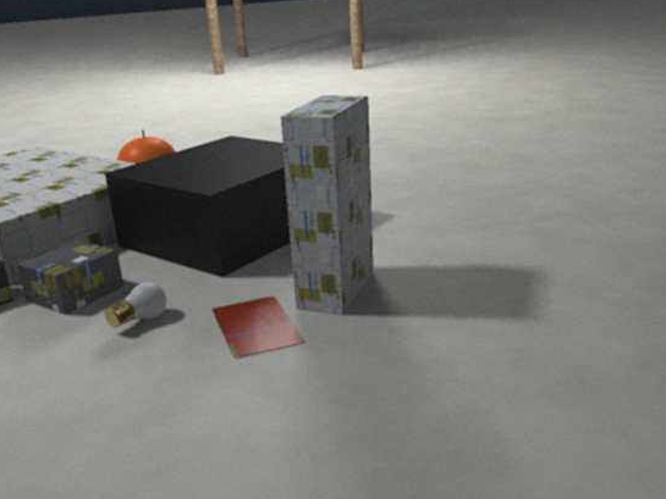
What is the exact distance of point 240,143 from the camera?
0.765 metres

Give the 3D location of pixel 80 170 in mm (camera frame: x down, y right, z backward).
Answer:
(-88, -282, -765)

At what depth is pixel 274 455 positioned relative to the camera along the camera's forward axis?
1.274 ft

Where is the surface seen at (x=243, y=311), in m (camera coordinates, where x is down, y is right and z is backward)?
(0.051, -0.073, -0.555)

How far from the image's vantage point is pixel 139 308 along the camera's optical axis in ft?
1.752

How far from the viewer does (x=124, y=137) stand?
46.88 inches

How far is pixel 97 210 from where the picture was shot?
69.1 cm

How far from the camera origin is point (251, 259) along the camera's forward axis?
0.648 m

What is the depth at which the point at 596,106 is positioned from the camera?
1.248 meters

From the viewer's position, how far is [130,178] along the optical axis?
653 mm

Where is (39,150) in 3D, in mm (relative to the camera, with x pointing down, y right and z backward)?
(-124, -368, -862)

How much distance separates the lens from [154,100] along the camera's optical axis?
1.526 m

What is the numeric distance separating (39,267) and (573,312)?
0.437 metres
